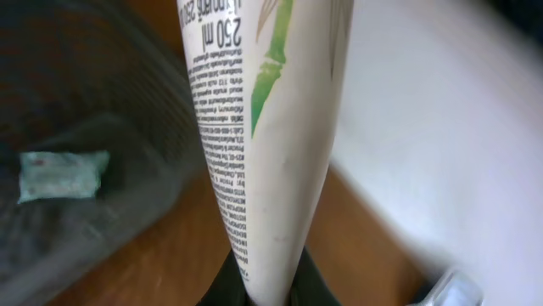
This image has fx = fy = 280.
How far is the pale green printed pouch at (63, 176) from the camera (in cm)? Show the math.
Physical span ~ 7.4 cm
Opposite edges: (63, 153), (63, 198)
Apparent span = 198 - 153 = 45 px
Distance from the camera = focal length * physical span / apparent span = 280 * 7.4 / 45 = 46.0 cm
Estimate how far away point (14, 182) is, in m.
0.434
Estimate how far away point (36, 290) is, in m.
0.390
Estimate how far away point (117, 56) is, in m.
0.461
